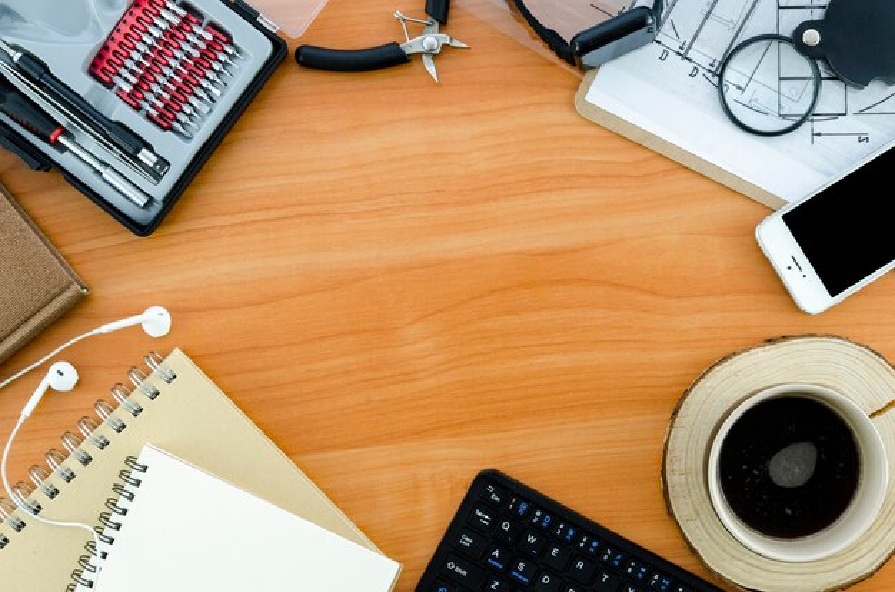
Planning a pinch grasp: is the smartphone black screen at x=849, y=225 narrower than the 10 centimetres finger gap? True or false? Answer: True.
Exceeds 2.9 centimetres in width: the white earbud at x=147, y=321? True or false? Answer: False.
Tell me how wide the white coffee mug at x=854, y=509 is. Roughly is fine. Write numbers in words. Answer: Nine centimetres.
the magnifying glass at x=768, y=86 how wide
Roughly is fine. Write numbers in words. Answer: Six centimetres.
Give me the width of the coffee cup at x=797, y=472, please. Roughly is fine. Write numbers in words. Answer: Nine centimetres.
What's the camera depth reading for the clipboard at x=668, y=148? Roughly is fine. Write numbers in words. Answer: Seventy-three centimetres.
